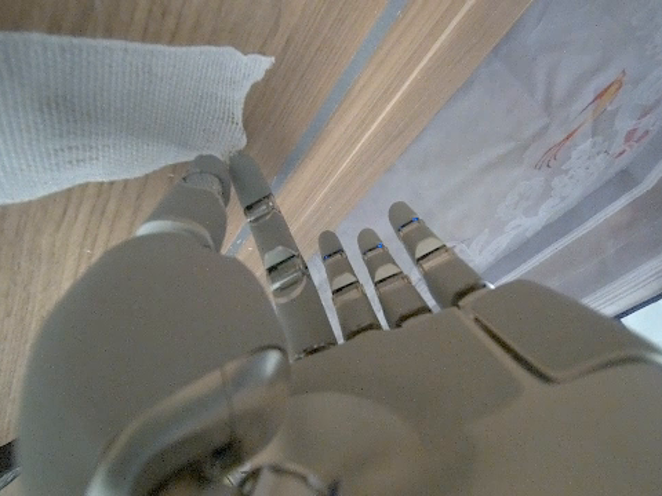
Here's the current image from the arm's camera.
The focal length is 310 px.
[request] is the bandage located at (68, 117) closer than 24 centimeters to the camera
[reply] Yes.
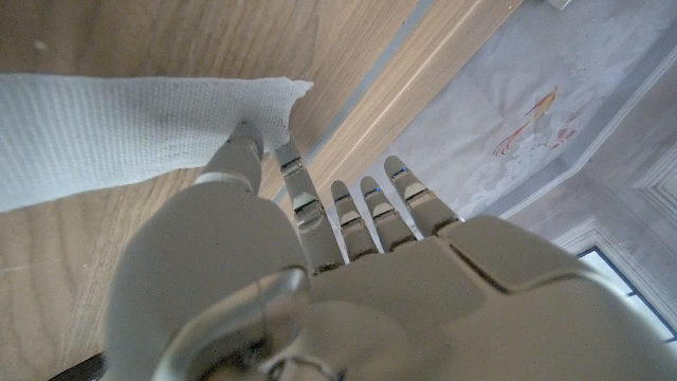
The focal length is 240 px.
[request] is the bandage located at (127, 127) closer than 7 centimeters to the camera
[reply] No.
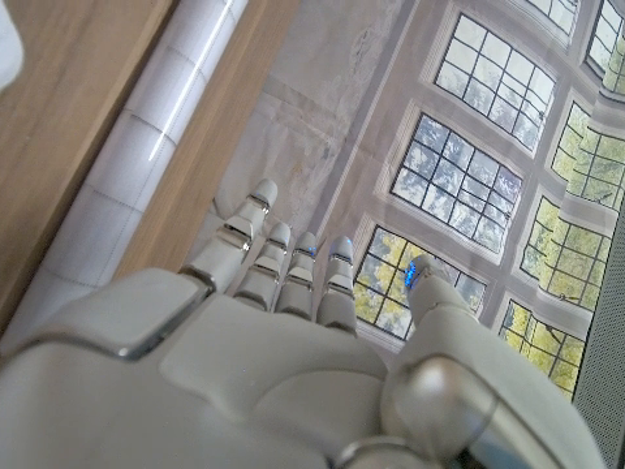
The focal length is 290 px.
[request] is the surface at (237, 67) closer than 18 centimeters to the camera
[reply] No.
